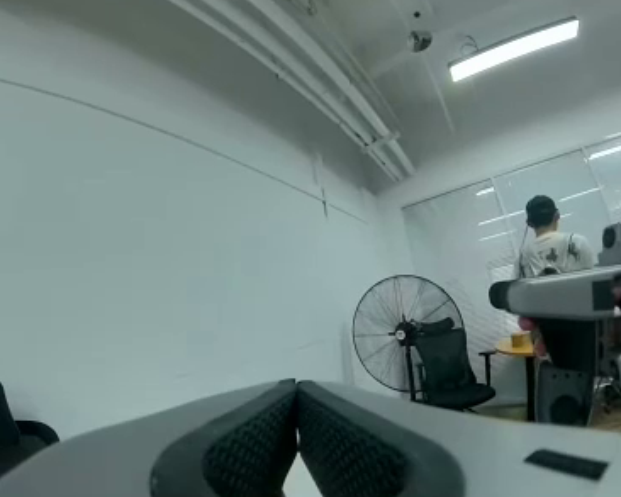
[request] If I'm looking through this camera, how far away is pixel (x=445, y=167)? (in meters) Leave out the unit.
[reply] 2.801
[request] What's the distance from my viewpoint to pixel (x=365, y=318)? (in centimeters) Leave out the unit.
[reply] 183.7
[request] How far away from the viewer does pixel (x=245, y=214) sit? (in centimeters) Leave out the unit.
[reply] 136.9
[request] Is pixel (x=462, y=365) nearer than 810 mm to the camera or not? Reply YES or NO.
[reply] NO
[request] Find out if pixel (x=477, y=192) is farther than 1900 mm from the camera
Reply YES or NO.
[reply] YES
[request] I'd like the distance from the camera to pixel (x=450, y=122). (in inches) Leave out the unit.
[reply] 99.3
